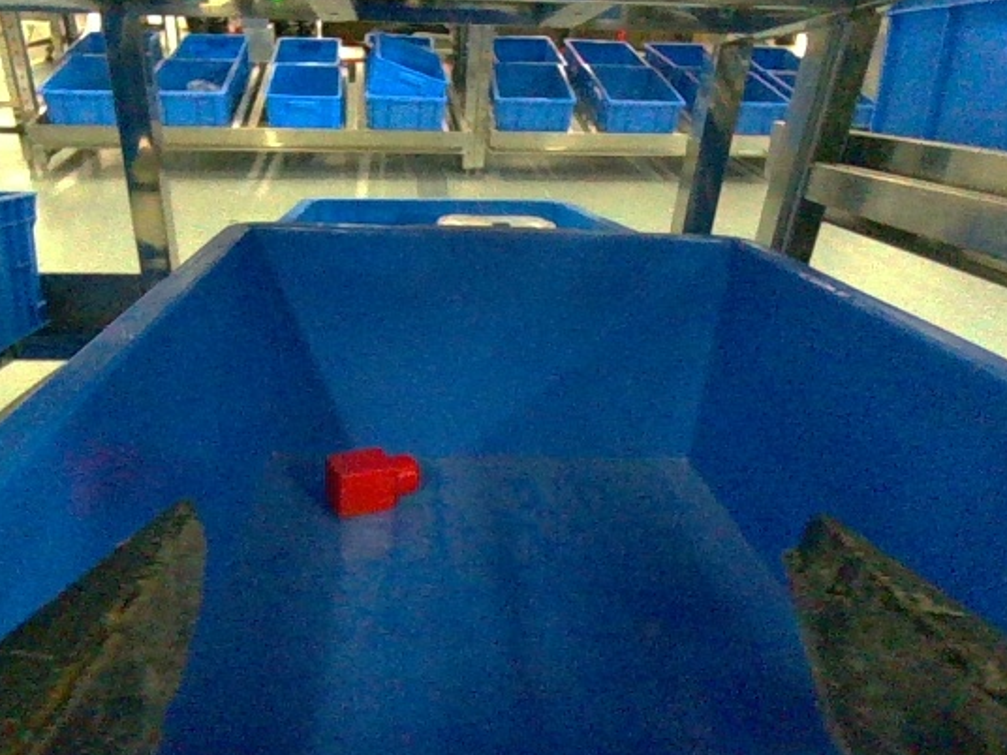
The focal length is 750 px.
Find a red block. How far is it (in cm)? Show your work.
Pixel: (372, 479)
Edges: (328, 488), (420, 472)
Apparent span = sqrt((420 - 328)^2 + (488 - 472)^2) = 93 px
Actual span ≈ 6.1 cm
Depth = focal length * actual span / apparent span = 750 * 6.1 / 93 = 49.2 cm
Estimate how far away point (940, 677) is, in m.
0.074
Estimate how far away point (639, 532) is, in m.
0.473
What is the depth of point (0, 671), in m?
0.067
